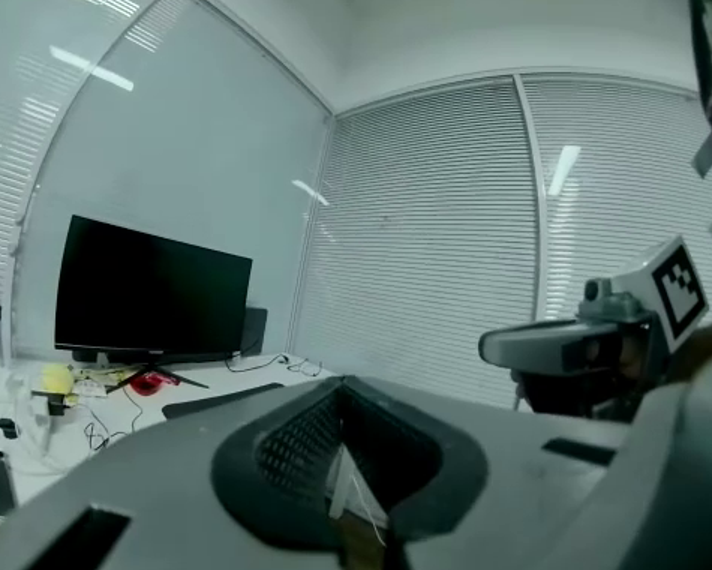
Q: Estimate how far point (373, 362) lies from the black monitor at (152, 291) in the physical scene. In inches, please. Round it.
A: Close to 37 in.
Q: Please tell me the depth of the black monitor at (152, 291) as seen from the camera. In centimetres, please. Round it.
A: I'd estimate 54 cm.
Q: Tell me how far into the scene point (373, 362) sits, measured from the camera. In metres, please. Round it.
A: Somewhere near 1.08 m.
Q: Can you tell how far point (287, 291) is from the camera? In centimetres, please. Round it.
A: Somewhere near 129 cm.
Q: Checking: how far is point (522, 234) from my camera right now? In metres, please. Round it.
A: It's roughly 0.83 m from the lens.
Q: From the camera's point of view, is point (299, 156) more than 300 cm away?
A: no
